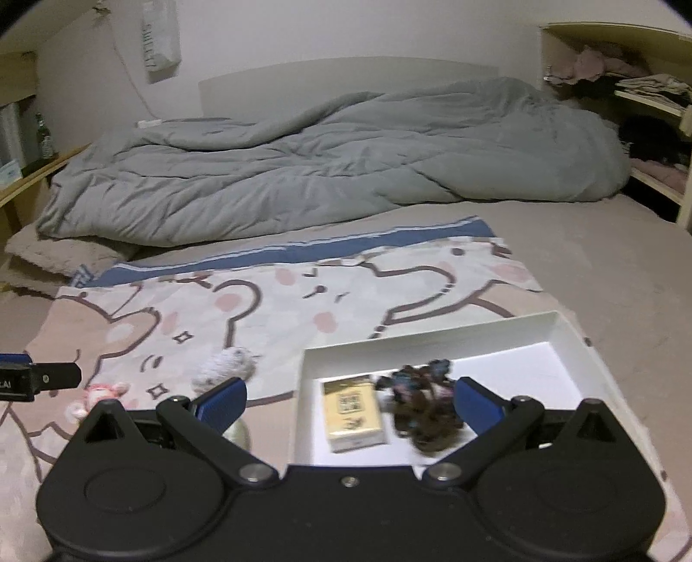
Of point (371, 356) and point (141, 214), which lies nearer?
point (371, 356)

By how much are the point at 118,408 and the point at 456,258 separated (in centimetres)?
51.9

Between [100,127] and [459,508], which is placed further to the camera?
[100,127]

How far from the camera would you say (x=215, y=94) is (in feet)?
3.065

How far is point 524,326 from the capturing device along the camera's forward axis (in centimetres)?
34.9

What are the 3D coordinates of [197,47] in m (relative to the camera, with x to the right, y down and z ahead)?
(-0.571, -0.929, 0.802)

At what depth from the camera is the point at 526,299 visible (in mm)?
414

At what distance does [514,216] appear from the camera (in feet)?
2.194

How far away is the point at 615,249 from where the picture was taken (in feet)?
1.748

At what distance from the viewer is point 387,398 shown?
333 millimetres

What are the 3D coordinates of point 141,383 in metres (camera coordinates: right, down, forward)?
(-0.296, 0.115, 0.370)

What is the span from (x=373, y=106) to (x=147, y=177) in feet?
2.309

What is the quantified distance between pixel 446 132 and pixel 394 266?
574mm

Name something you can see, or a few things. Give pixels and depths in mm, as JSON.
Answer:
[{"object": "yellow card pack", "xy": [351, 410], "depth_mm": 302}, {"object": "white shallow box", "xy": [557, 327], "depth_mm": 341}]

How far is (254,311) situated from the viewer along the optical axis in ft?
1.538

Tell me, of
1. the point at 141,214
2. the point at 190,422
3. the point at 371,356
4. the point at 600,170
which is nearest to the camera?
the point at 190,422

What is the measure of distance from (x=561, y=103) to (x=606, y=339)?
1091mm

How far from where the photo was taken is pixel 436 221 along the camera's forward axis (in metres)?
0.668
